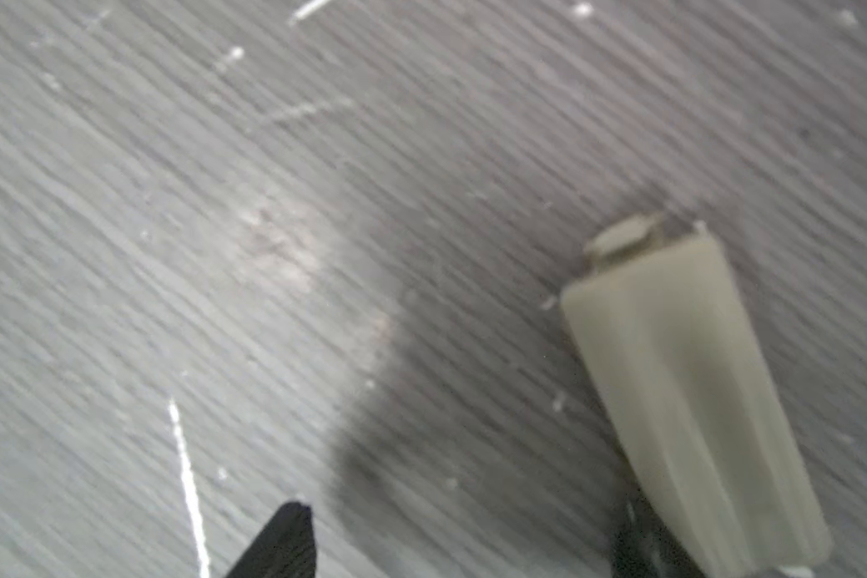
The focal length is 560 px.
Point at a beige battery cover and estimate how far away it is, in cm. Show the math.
Position in the image: (717, 498)
Endpoints: (620, 222), (753, 573)
Size in pixels = √((753 − 620)² + (573 − 222)²) = 375 px
True size ≈ 5.8 cm
Distance from the camera = focal length × true size ÷ size in pixels = 560 × 5.8 ÷ 375 = 8.7 cm
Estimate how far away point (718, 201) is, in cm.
8.6
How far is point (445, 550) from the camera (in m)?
0.10
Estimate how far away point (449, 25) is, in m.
0.09
